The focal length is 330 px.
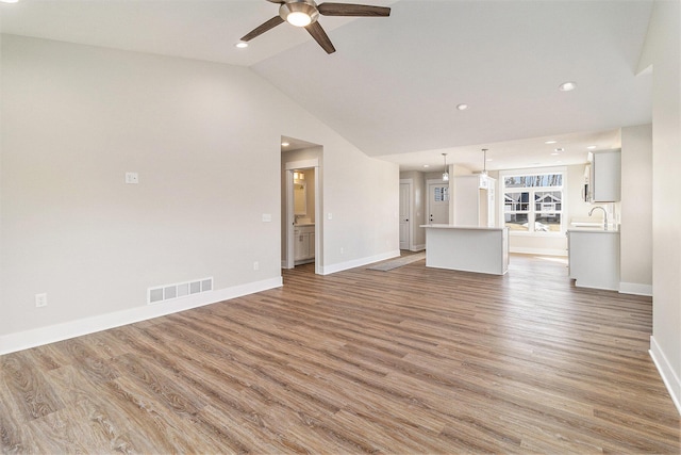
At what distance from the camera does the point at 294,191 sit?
7152mm

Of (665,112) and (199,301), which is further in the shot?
(199,301)

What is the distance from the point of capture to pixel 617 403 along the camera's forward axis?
6.75ft

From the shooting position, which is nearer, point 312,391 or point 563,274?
point 312,391

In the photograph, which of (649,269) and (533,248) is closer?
(649,269)

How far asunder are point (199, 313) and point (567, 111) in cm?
564

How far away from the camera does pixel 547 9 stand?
309 centimetres

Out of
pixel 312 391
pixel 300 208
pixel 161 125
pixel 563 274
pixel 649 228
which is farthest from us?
pixel 300 208

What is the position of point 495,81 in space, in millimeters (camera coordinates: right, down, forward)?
(1998, -1881, 4227)

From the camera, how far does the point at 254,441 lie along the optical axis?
1.75 m

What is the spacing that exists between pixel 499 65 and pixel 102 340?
17.2 ft

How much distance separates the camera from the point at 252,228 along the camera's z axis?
496 centimetres

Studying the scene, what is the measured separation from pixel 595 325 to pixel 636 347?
1.93 feet

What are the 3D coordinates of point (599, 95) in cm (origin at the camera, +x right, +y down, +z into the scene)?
(330, -168, 418)

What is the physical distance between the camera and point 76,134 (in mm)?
3277

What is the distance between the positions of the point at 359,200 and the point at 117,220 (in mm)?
4691

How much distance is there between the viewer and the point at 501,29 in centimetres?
341

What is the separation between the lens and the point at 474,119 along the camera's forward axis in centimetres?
524

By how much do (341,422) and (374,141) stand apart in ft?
18.3

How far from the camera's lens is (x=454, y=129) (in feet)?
18.5

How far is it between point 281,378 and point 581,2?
4128 millimetres

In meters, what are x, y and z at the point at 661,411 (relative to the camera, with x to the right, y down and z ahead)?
(1.92, 1.10, 1.96)

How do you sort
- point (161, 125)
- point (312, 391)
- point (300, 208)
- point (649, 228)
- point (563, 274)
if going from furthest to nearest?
point (300, 208), point (563, 274), point (649, 228), point (161, 125), point (312, 391)
